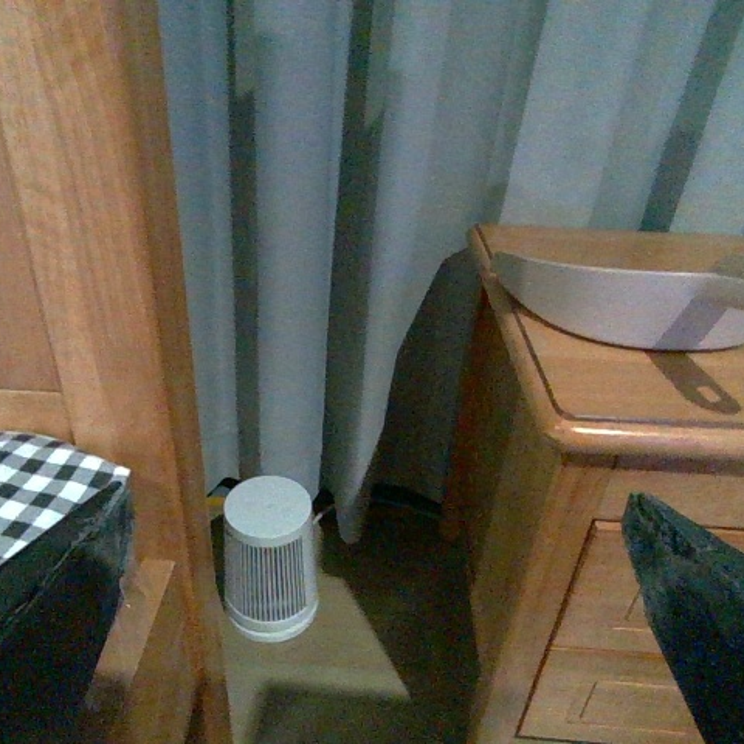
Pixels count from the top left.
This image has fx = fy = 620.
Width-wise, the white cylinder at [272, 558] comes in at 12 cm.
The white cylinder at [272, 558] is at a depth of 76 cm.
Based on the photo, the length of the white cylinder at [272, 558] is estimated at 22 cm.
